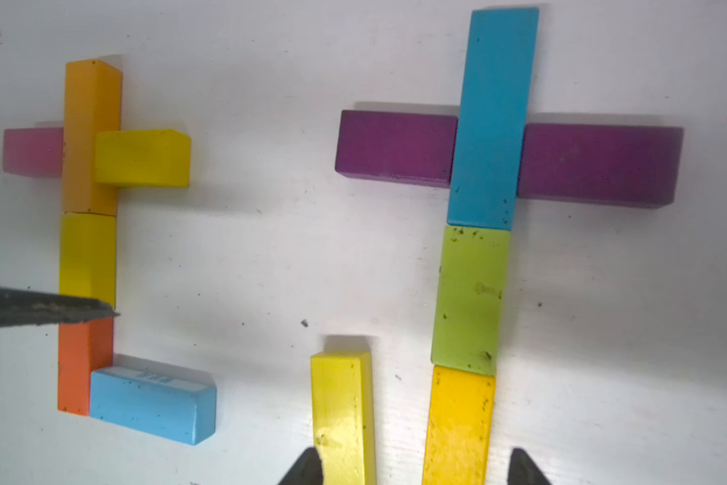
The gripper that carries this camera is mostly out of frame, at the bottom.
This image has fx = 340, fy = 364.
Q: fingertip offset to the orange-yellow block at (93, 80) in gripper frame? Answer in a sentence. The fingertips need to go 199 mm to the left, 94 mm up and 177 mm forward.
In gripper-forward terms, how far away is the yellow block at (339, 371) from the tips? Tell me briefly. 71 mm.
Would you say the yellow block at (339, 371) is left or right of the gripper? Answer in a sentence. The answer is left.
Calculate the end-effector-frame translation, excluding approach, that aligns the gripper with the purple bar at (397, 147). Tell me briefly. About 6 mm to the left and 65 mm up.
